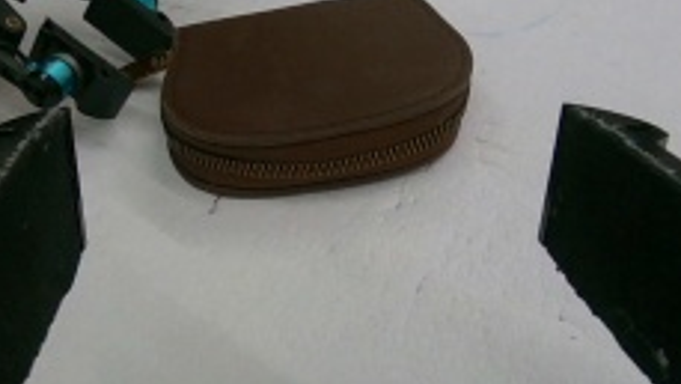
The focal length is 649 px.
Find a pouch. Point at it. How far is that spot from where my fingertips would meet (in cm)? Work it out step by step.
Where the fingertips would meet: at (312, 218), depth ≈ 11.2 cm
Pouch: at (310, 90), depth ≈ 21.1 cm
Ahead = object depth − fingertip depth = 21.1 − 11.2 = 9.9 cm
Right of the fingertips ≈ 0.7 cm
Down from the fingertips ≈ -3.6 cm
Distance = √(ahead² + right² + down²) = √(9.9² + 0.7² + (-3.6)²) = 10.6 cm
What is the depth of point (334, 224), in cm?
20.3
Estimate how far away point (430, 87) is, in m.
0.206
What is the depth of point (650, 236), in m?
0.083
